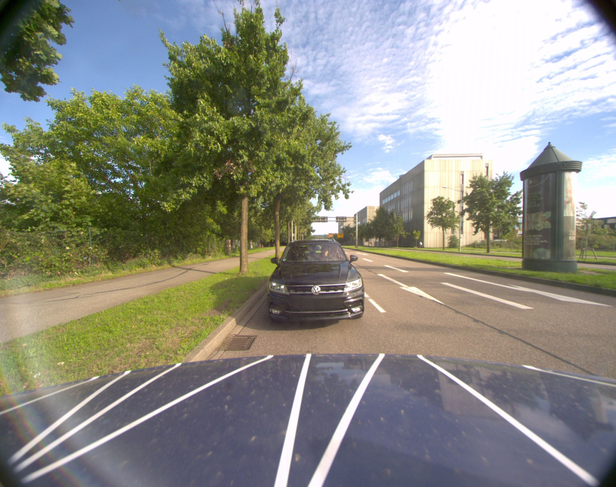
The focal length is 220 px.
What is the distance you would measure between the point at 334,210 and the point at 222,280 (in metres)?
10.8

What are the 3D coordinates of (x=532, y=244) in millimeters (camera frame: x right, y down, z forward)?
(9353, -49, 9075)

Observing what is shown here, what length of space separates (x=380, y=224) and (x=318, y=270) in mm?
64505

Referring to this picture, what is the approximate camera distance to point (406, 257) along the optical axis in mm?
18048

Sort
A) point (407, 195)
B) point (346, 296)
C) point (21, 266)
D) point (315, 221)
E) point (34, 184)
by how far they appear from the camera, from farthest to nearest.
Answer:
point (407, 195), point (315, 221), point (34, 184), point (21, 266), point (346, 296)

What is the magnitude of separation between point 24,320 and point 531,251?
51.9ft

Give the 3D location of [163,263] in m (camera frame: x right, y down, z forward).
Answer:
(-7.89, 0.97, 11.75)

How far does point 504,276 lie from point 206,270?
13846 mm

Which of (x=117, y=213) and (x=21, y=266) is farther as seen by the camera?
(x=117, y=213)

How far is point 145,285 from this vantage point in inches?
312

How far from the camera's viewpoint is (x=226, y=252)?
68.7 ft

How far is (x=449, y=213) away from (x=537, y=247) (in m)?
32.0

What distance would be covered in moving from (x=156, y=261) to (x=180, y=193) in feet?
19.5

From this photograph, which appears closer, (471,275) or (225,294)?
(225,294)

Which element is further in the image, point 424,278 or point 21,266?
point 424,278

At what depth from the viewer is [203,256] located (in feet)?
51.5

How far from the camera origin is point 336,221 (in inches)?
1744

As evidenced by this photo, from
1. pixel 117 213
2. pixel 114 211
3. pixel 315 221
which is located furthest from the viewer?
pixel 315 221

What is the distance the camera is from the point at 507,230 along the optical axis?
83.2 ft

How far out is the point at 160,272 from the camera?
10.7 m

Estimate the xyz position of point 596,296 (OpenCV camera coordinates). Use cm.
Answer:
(766, 136, 577)

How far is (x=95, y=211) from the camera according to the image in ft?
30.2

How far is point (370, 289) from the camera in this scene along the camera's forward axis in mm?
7566
